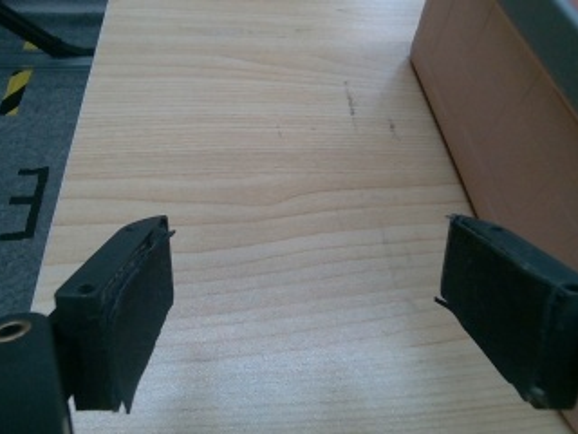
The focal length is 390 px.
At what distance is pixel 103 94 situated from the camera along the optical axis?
21.3 centimetres

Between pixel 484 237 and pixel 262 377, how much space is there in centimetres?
9.2

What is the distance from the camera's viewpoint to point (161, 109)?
210 mm

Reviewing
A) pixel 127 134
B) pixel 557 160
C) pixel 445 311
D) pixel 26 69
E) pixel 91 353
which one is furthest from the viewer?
pixel 26 69

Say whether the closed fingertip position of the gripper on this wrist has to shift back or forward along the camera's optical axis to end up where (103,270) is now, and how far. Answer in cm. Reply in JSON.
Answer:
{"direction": "back", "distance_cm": 4.4}

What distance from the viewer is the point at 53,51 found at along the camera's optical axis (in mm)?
1110

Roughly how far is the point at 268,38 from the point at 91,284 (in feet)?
0.758

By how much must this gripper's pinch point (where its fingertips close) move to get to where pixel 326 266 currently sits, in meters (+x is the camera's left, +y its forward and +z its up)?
(-0.012, 0.055, -0.014)

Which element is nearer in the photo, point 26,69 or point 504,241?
point 504,241

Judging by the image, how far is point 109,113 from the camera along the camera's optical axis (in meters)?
0.205

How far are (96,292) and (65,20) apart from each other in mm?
1489

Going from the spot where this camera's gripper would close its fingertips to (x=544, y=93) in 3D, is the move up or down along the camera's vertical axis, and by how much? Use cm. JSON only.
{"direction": "up", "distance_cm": 5.0}

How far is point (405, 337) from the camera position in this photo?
156 mm

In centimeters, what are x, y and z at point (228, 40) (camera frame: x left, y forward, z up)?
(3.9, 25.0, 11.4)

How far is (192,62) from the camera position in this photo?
23.5 cm

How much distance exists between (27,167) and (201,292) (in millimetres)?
995

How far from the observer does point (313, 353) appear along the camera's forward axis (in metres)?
0.148

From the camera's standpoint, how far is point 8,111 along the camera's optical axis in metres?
1.022

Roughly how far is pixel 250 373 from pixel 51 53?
51.51 inches

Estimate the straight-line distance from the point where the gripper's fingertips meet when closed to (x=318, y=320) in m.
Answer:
0.054

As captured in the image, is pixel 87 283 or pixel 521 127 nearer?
pixel 87 283

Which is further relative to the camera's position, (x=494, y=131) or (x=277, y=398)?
(x=494, y=131)

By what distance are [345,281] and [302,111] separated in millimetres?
104

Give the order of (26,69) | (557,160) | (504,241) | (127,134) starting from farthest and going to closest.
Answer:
(26,69) > (127,134) > (557,160) > (504,241)

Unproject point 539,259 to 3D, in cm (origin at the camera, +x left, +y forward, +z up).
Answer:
(-4.8, 7.8, -0.8)

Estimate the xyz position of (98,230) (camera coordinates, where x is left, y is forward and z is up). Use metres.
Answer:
(0.083, 0.167, -0.006)

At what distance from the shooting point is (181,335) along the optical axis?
0.146m
